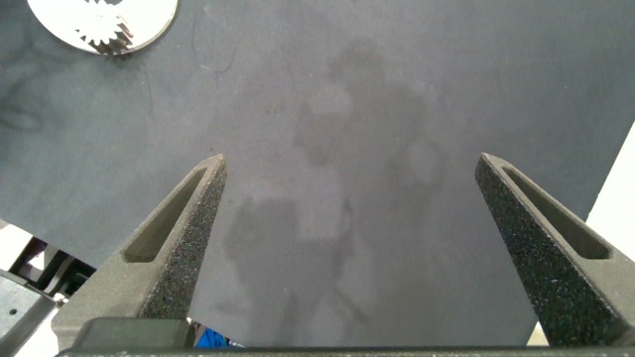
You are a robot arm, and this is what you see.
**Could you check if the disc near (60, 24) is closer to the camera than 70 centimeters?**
Yes

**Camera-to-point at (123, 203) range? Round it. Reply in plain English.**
About 32 centimeters from the camera.

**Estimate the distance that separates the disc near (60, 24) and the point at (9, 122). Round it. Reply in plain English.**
Straight line: 11 centimeters.

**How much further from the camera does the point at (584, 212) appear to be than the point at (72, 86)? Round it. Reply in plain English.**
The point at (584, 212) sits 7 centimeters further back.

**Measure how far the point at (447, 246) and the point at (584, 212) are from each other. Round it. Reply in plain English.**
Roughly 18 centimeters in a straight line.

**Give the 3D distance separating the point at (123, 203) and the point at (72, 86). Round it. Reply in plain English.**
approx 13 centimeters

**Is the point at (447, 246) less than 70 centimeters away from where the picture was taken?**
Yes

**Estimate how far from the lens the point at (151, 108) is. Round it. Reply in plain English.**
Looks like 33 centimeters.

